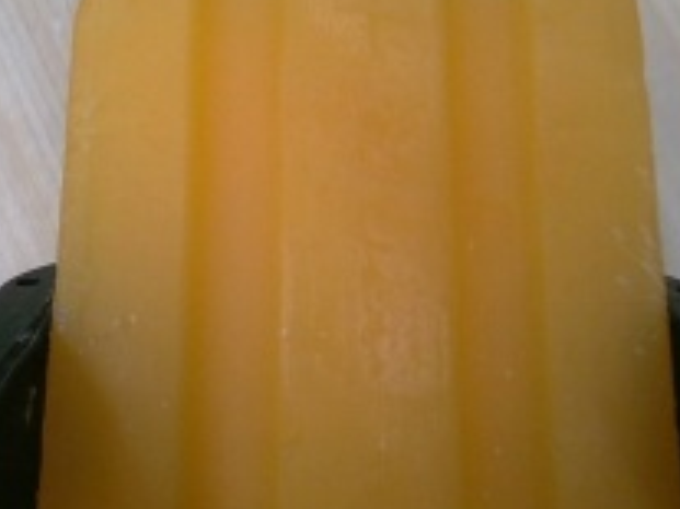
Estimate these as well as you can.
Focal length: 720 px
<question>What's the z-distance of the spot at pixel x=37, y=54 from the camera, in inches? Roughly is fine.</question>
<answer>The camera is 6 inches from the spot at pixel x=37, y=54.</answer>
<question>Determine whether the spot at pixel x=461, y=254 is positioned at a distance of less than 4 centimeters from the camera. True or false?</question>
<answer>False</answer>
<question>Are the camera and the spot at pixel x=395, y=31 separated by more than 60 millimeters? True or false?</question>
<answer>True</answer>
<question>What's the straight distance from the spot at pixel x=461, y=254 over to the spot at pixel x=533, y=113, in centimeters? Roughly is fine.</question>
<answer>Close to 2 centimeters.</answer>
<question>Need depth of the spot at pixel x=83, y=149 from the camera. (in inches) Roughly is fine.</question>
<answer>The spot at pixel x=83, y=149 sits about 3 inches away.</answer>
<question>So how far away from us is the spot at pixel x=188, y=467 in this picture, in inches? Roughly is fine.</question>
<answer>Looks like 3 inches.</answer>
